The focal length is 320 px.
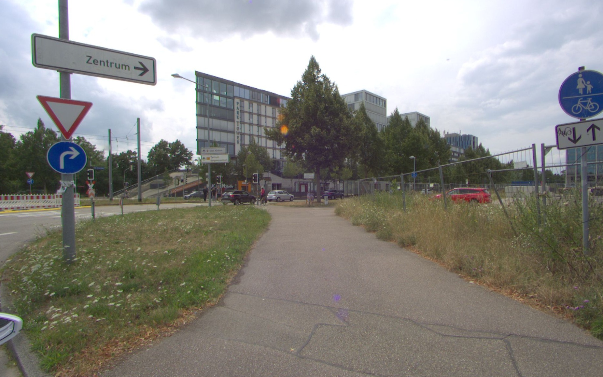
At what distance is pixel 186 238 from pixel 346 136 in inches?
926

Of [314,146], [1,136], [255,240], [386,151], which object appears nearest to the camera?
[255,240]

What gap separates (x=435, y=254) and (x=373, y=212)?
5766mm

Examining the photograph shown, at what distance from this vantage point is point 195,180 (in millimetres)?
77406

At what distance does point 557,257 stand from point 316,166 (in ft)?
94.5

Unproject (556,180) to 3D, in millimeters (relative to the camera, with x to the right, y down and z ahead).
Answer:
(3874, -111, 4812)

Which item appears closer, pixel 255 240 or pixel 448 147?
pixel 255 240

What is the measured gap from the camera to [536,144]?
4861 mm

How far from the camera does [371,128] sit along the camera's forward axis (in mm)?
42067

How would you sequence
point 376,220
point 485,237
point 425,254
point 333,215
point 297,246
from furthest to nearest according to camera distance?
point 333,215 > point 376,220 > point 297,246 > point 425,254 > point 485,237

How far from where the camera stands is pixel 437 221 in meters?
7.09

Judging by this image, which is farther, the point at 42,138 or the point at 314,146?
the point at 42,138

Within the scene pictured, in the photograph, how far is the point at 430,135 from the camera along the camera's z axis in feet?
179

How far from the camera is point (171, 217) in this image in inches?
619

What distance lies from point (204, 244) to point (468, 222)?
20.7 ft

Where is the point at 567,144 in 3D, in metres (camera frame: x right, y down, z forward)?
(3.50, -0.56, 4.17)

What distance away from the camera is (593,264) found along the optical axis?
3.73m

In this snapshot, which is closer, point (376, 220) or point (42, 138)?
point (376, 220)

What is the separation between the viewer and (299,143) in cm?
3357

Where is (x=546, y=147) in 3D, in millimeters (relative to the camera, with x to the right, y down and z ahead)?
(3656, -583, 4737)

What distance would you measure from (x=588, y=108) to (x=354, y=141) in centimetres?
3072

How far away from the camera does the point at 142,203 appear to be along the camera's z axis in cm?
3119

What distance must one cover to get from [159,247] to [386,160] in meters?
35.8
